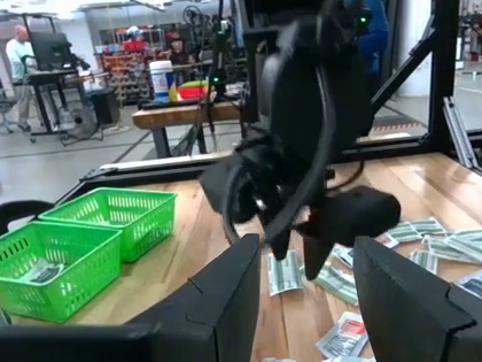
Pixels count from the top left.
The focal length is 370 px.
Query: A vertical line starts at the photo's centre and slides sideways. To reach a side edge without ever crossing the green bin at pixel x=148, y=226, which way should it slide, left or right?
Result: right
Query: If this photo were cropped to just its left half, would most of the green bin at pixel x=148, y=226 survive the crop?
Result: yes
